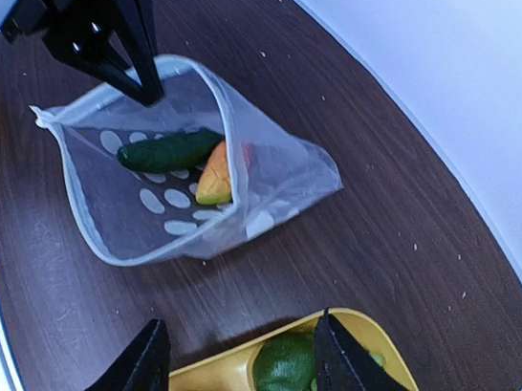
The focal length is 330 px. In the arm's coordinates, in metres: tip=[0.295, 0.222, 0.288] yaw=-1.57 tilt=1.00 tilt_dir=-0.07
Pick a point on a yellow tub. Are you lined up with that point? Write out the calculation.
Yellow tub: pixel (226, 371)
Spot straight below the gripper: (214, 344)
Gap right in the image ~ 0.013 m
Gap up in the image ~ -0.031 m
Image right, in the arm's axes = (cos(yaw), sin(yaw)) = (cos(-1.57), sin(-1.57)) = (0.001, -1.000)
Image up, in the arm's axes = (-sin(yaw), cos(yaw)) = (1.000, 0.001)
Move = gap right * image right + gap up * image up = 0.013 * (0.001, -1.000) + (-0.031) * (1.000, 0.001) = (-0.031, -0.013) m
Goal = tip + move = (0.295, 0.222) + (-0.031, -0.013) = (0.264, 0.209) m
Distance to move = sqrt((-0.031)**2 + (-0.013)**2) = 0.034 m
Lined up (within 0.02 m)? 0.034 >= 0.02, so no
